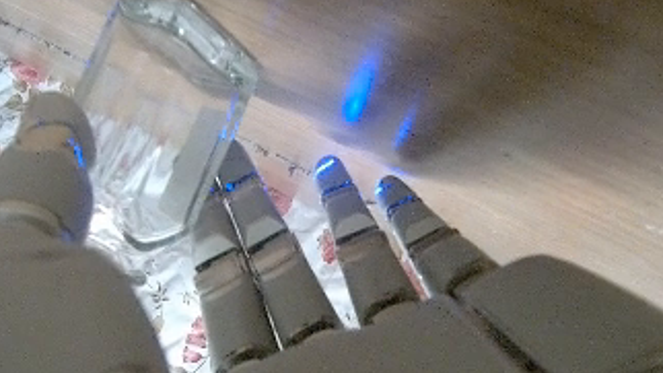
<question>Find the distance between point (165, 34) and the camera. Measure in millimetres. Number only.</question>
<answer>128</answer>
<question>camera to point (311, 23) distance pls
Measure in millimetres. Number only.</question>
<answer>111</answer>
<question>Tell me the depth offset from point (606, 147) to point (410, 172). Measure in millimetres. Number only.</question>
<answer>96</answer>
